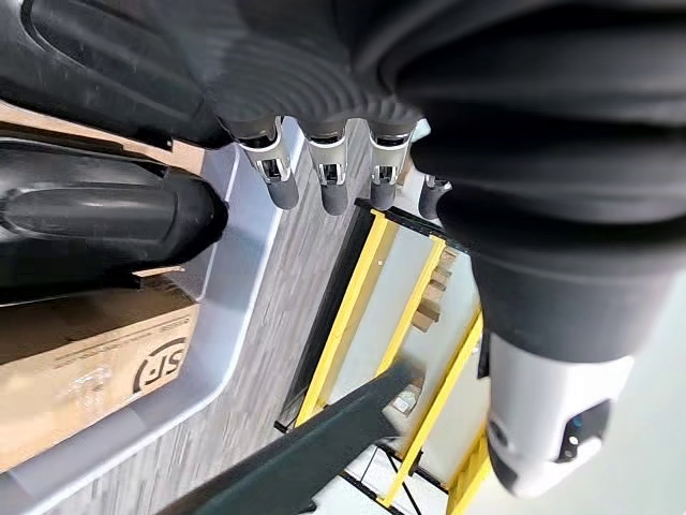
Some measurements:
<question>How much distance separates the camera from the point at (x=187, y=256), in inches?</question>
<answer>19.7 inches</answer>
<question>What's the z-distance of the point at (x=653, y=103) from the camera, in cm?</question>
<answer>4.2 centimeters</answer>
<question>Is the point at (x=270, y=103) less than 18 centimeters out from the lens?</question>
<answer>yes</answer>
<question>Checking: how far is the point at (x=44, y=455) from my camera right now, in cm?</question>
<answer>39.1 centimeters</answer>
